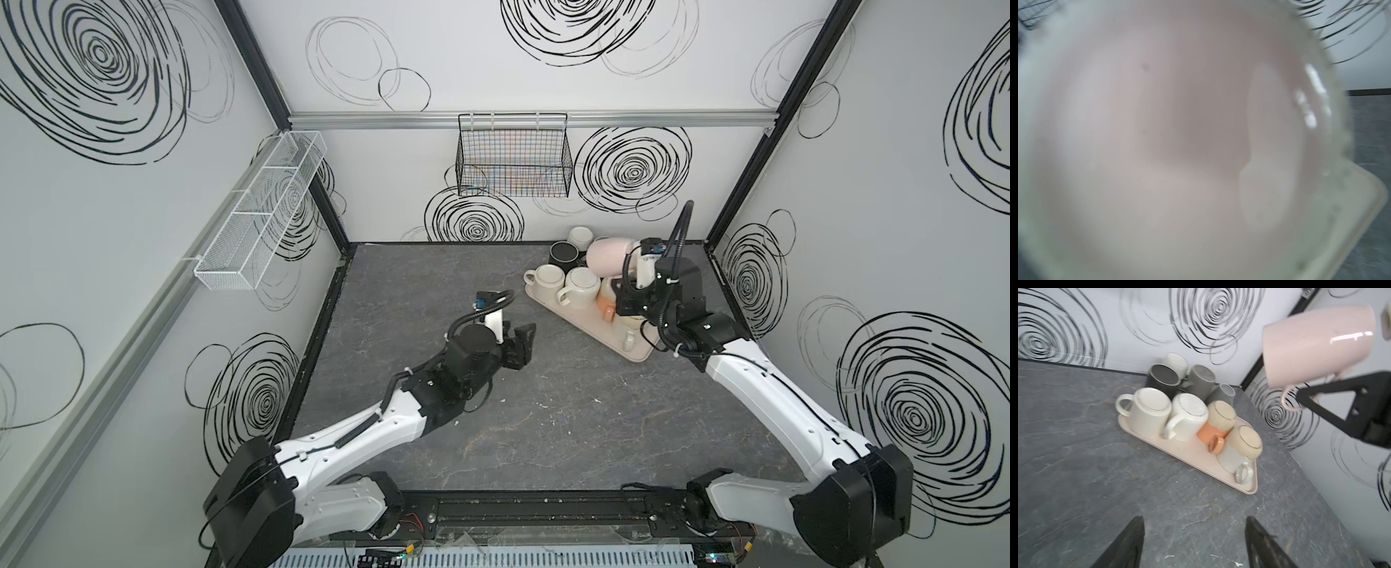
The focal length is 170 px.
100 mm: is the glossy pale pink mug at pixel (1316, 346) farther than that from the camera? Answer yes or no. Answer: Yes.
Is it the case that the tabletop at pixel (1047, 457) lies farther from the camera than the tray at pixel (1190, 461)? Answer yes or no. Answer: No.
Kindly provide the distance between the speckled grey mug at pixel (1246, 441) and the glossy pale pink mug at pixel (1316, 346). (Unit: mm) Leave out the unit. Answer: 235
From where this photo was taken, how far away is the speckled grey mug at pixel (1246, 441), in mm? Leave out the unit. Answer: 396
